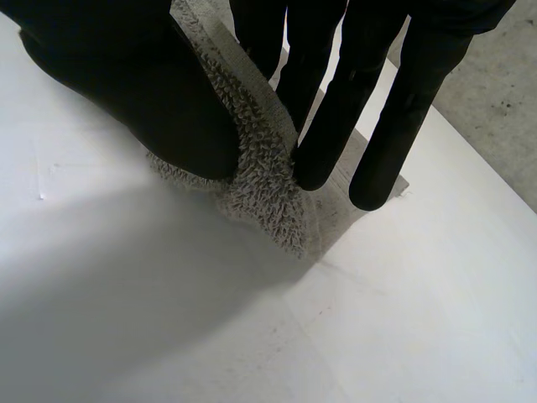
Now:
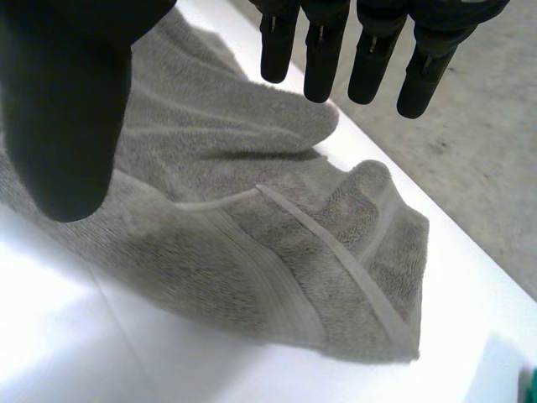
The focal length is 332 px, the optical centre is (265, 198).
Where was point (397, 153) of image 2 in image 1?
[453, 114]
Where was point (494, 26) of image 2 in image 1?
out of view
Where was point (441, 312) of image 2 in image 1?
[515, 272]
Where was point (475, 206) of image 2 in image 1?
[536, 171]
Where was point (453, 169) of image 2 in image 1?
[516, 132]
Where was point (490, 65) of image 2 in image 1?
out of view
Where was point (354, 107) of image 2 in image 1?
hidden
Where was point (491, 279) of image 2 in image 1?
out of view
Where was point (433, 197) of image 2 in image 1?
[489, 161]
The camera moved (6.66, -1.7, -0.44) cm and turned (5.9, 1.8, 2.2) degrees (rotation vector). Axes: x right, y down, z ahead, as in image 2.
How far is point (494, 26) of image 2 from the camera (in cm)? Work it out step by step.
Match in image 1: out of view, so can't triangulate
Depth: about 47.8 cm
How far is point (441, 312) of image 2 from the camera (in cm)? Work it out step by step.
Match in image 1: (515, 272)
Lens distortion: small
With the camera's turn undone = (515, 272) rotated by (-5.9, -1.8, -2.2) degrees = (509, 297)
Parallax in x = 509 - 441 = 68 px
Pixels from centre = 509 - 265 = 244 px
Depth = (focal length * move right - pixels from centre * move ahead) / parallax = (332 * 6.66 - 244 * (-0.44)) / 68 = (2211.12 - (-107.36)) / 68 = 2318.48 / 68 = 34.1 cm
